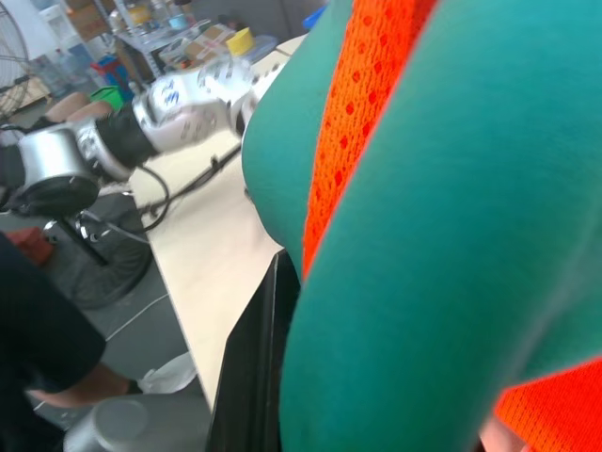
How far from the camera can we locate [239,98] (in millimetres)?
332

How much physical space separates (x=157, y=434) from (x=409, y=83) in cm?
44.2

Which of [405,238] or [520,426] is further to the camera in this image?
[520,426]

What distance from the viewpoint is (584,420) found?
8.4 cm

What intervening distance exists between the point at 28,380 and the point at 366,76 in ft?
2.816

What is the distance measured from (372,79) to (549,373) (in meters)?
0.057

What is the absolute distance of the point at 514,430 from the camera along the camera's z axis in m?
0.091

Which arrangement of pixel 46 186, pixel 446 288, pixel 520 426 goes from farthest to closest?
pixel 46 186, pixel 520 426, pixel 446 288

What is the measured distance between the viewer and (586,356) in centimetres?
5.9

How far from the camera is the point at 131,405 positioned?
410 millimetres

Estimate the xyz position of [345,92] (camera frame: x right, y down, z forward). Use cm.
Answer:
(0.9, -2.3, 6.5)

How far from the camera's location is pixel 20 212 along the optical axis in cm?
32.6

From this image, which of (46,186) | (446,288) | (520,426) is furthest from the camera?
(46,186)

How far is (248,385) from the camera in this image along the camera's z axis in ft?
0.207

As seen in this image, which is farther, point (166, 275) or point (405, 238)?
point (166, 275)

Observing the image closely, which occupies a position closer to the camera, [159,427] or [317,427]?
[317,427]

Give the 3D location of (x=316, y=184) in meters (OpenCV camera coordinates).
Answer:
(0.004, -0.008, 0.069)

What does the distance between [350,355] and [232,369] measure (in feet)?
0.082

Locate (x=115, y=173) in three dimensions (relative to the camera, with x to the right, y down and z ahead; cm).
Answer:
(-17.2, -5.0, 35.2)

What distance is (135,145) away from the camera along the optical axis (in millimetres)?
343

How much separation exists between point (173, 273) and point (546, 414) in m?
0.320

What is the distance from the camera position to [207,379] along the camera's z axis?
0.261 meters
